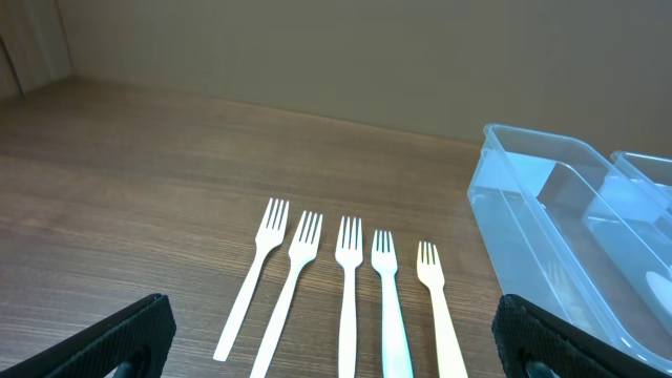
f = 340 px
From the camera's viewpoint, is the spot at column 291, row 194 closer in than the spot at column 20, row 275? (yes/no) No
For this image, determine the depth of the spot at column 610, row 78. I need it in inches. Approximately 20.9 inches
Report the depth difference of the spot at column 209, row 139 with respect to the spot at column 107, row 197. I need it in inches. Approximately 5.3 inches
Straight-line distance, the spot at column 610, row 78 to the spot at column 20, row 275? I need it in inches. Approximately 30.5 inches
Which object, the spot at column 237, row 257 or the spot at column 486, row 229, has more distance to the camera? The spot at column 486, row 229
